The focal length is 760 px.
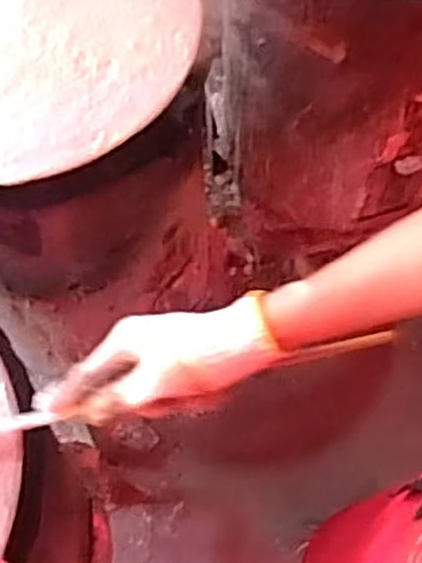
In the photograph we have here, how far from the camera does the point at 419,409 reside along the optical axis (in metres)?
1.496

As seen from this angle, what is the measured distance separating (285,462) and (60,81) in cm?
95.1

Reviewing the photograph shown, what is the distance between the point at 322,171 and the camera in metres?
1.106

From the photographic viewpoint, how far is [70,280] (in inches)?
33.51

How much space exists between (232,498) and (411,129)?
0.753m

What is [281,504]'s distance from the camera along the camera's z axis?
141.8 cm

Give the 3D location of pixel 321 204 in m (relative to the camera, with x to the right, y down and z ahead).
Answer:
(0.170, -0.115, 1.170)

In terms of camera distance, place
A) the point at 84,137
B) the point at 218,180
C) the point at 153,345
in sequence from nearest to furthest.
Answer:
the point at 153,345
the point at 84,137
the point at 218,180

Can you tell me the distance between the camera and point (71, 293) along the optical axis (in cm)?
88.0

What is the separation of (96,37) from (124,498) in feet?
2.833

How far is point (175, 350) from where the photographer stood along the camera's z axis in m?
0.509

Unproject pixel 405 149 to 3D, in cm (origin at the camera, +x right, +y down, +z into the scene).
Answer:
(27.1, -18.0, 106.5)

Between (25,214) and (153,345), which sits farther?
(25,214)

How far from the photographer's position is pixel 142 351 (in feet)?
1.693

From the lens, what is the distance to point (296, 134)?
3.466ft

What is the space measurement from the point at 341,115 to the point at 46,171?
461mm

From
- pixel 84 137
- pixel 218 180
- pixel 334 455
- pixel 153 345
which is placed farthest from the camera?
pixel 218 180

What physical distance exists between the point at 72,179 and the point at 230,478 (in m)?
0.868

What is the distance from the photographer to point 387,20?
85.5 cm

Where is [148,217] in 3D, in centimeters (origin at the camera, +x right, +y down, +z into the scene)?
(-6.6, -6.6, 83.3)

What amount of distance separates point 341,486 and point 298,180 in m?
0.648

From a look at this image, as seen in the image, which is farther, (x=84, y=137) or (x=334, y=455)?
(x=334, y=455)

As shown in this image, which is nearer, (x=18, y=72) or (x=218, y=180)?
(x=18, y=72)
